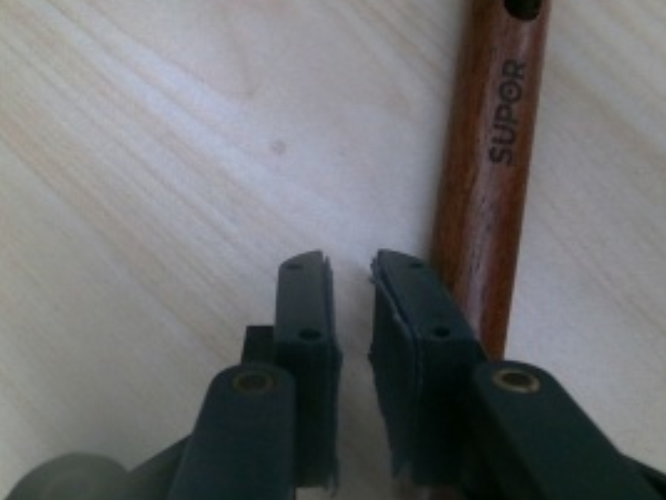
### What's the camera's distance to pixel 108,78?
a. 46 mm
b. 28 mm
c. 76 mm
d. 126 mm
d.

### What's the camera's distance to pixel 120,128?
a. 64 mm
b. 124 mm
b.

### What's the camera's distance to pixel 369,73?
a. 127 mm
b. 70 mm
a.

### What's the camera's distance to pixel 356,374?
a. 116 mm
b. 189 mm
a.

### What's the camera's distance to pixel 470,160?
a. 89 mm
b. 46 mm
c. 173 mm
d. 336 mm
a.

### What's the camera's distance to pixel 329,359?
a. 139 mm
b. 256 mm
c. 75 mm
c.

